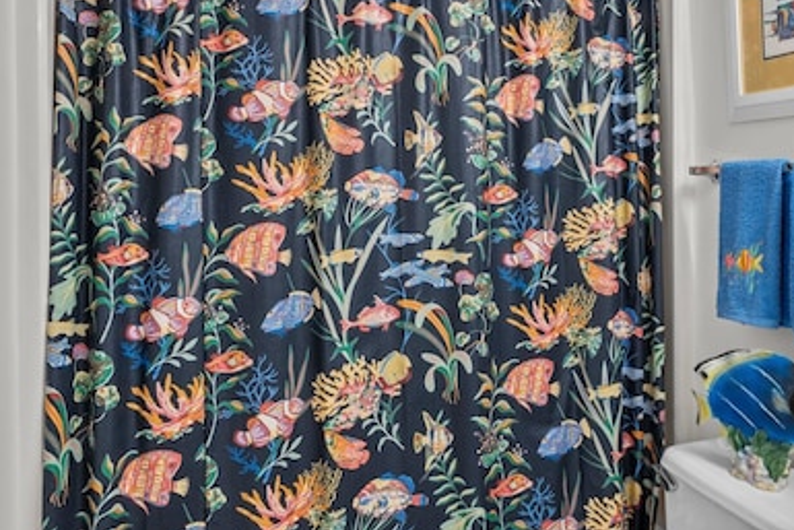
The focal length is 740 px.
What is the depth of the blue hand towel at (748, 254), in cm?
175.4
